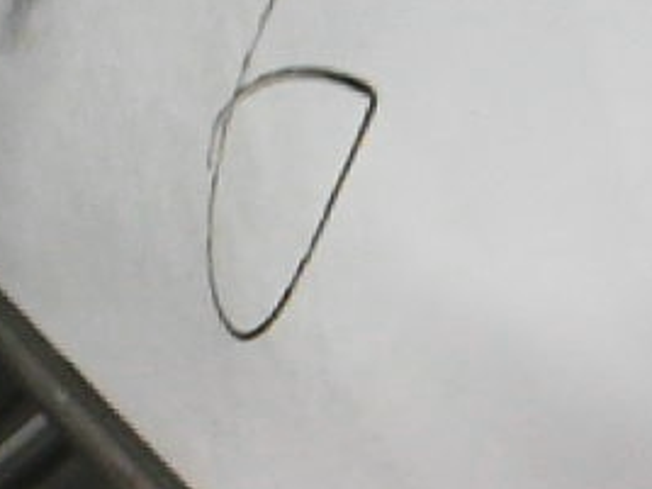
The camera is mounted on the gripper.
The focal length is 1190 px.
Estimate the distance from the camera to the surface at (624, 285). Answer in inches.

8.5 inches

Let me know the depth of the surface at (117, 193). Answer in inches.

13.4 inches

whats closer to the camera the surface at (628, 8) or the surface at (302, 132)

the surface at (628, 8)

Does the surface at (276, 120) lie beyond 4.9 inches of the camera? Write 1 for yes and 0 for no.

1

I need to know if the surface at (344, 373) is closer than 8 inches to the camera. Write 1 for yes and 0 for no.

0

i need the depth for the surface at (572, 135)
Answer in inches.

8.8 inches

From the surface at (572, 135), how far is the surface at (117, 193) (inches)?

6.2 inches

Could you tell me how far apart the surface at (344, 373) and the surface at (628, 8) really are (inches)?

4.3 inches

